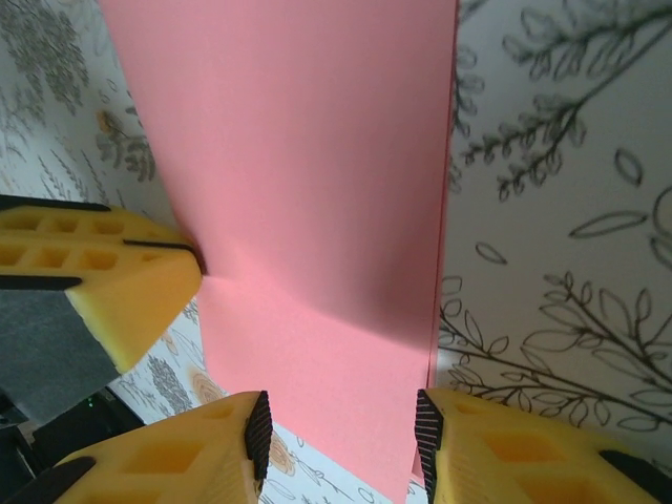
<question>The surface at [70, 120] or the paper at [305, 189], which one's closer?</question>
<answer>The paper at [305, 189]</answer>
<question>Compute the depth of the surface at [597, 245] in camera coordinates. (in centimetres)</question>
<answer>5.8 centimetres</answer>
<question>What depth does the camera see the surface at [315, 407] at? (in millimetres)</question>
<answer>133 millimetres</answer>
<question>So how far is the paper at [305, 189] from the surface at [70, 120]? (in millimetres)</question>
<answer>136 millimetres</answer>
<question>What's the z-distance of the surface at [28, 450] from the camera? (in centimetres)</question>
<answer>36.1 centimetres</answer>
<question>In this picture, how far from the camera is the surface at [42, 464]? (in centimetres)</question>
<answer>36.1 centimetres</answer>
